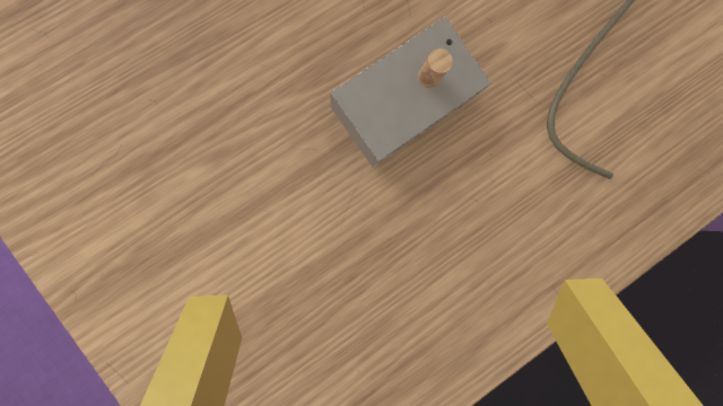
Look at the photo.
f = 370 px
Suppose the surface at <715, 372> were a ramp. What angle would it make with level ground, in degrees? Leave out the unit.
90
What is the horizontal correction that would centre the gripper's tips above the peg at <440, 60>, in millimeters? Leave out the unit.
116
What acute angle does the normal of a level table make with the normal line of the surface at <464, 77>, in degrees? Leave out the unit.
0
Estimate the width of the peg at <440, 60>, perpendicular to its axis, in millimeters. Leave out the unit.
14
